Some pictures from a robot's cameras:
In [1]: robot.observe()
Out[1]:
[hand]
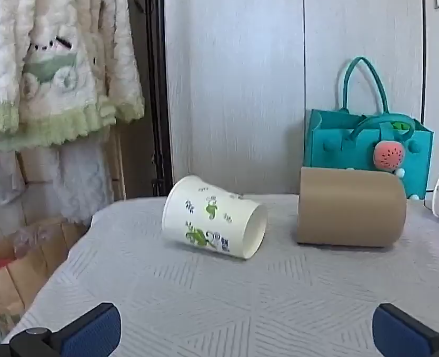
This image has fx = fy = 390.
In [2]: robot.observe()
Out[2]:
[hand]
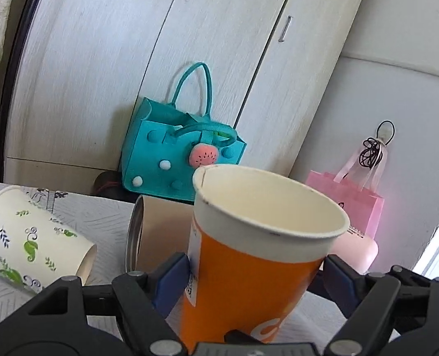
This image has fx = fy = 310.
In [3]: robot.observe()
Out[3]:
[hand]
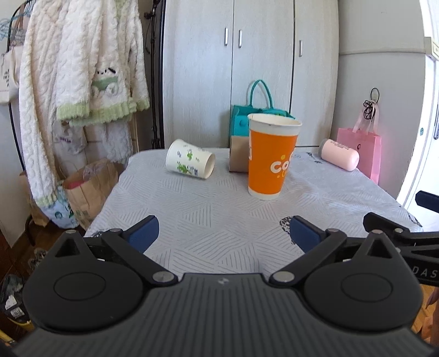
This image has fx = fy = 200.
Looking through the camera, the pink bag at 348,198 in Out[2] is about 90.5 centimeters away.
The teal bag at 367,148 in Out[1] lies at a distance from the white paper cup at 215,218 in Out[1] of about 57.4 centimeters.
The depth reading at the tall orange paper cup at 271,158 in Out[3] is 30.3 centimeters.
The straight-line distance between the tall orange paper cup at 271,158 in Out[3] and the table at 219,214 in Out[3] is 11.5 centimeters.
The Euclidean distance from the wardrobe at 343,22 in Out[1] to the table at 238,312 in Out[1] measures 87.2 centimeters.
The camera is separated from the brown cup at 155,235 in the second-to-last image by 21.7 centimeters.
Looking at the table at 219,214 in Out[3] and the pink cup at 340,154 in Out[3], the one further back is the pink cup.
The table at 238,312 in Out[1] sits 27.5 centimeters from the camera.
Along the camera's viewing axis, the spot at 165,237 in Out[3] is 24.4 centimeters out.
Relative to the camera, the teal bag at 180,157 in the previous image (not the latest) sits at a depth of 73.0 centimeters.
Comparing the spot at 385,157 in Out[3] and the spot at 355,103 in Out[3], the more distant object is the spot at 355,103 in Out[3].
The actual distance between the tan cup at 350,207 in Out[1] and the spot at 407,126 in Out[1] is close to 58.1 centimeters.
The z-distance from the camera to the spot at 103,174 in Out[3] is 90.4 centimeters.
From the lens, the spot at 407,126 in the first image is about 81.4 centimeters away.
